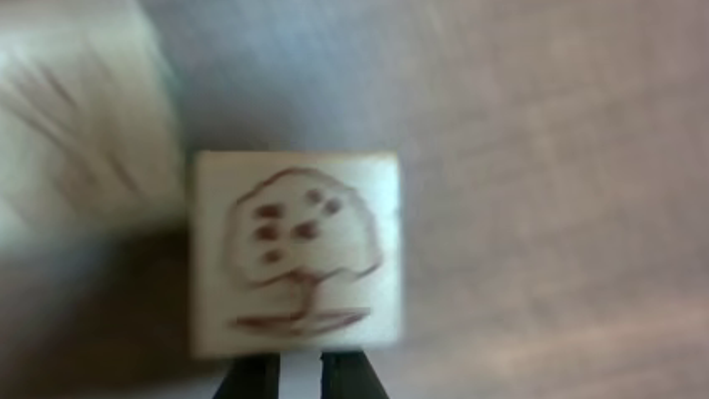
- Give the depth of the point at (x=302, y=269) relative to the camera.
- 8.0cm.
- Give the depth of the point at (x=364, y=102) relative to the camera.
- 11.0cm.
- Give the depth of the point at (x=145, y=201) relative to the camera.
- 10.1cm.
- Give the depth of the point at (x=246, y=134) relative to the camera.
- 10.5cm.
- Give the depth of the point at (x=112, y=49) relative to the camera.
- 9.6cm.
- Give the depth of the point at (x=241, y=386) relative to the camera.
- 7.4cm.
